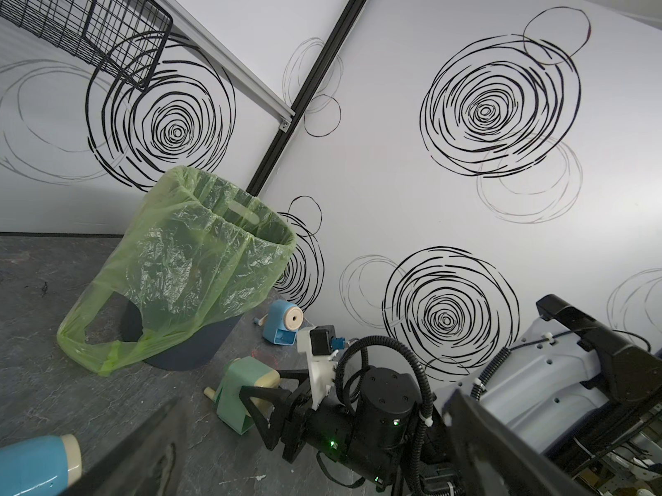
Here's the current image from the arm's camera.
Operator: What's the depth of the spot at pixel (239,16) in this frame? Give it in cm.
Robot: Approx. 55.4 centimetres.
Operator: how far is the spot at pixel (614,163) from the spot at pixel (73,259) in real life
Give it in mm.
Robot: Approx. 1065 millimetres.
